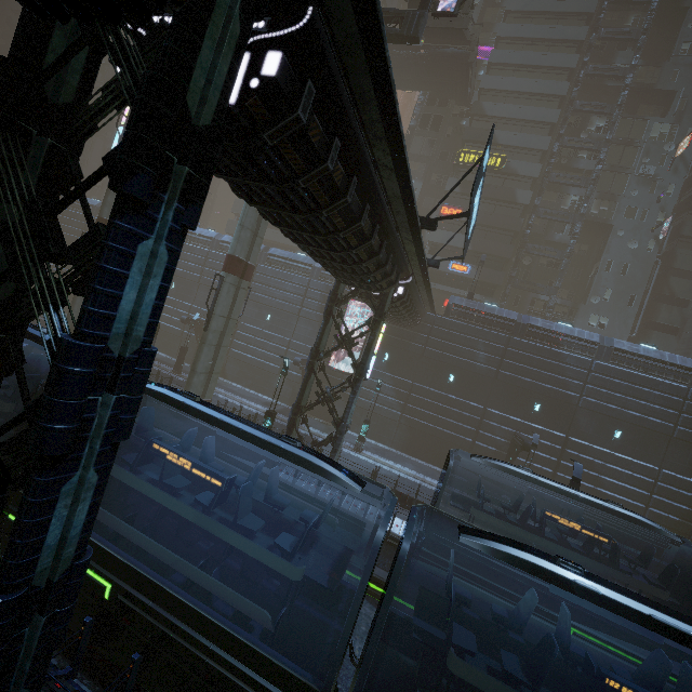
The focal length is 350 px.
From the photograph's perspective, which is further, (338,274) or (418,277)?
(418,277)

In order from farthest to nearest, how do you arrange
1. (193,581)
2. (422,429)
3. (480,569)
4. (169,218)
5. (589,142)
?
1. (589,142)
2. (422,429)
3. (480,569)
4. (193,581)
5. (169,218)

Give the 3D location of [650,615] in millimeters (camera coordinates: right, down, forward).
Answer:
(4718, 4182, 5363)

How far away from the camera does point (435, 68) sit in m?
37.2

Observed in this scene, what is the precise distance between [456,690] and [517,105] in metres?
48.1

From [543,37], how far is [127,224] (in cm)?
5221

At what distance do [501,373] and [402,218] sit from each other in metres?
19.9

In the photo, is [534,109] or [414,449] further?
[534,109]

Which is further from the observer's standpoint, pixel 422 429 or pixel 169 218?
pixel 422 429

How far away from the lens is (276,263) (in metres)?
34.2

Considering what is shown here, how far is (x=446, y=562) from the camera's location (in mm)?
11406

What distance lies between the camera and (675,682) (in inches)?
377

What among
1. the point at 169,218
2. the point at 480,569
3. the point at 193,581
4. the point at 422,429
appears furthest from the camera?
the point at 422,429

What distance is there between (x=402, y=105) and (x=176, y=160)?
92.2 meters

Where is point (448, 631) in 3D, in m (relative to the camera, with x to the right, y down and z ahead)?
(1.66, 4.64, 5.62)

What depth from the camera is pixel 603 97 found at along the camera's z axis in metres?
39.4

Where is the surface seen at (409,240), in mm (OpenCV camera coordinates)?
(2494, -4156, 13641)

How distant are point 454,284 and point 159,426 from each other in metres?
31.8

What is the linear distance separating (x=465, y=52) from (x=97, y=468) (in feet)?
150

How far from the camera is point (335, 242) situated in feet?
32.8

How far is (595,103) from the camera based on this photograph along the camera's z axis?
36.6 meters

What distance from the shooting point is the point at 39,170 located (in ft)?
16.5

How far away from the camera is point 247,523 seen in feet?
22.5
